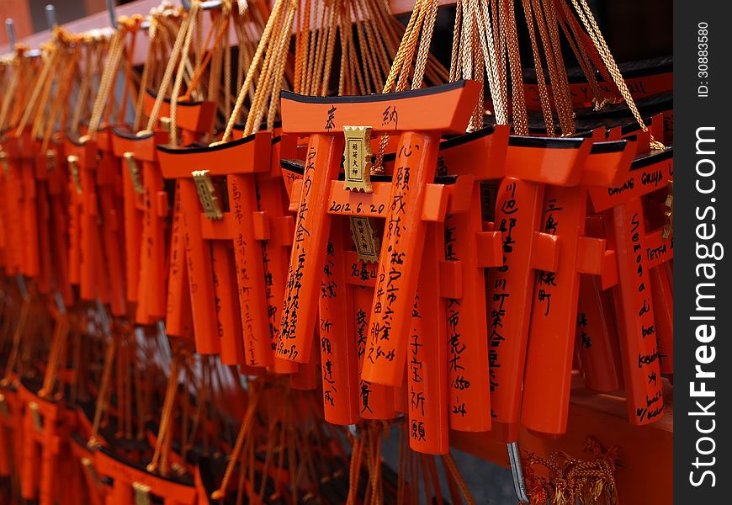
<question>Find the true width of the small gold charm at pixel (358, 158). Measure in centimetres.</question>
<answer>1.4 centimetres</answer>
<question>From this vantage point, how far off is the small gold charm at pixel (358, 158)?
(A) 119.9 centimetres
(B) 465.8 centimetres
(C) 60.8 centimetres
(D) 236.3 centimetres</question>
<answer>C</answer>
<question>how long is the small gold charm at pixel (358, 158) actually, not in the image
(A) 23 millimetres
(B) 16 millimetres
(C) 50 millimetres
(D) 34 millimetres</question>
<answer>D</answer>
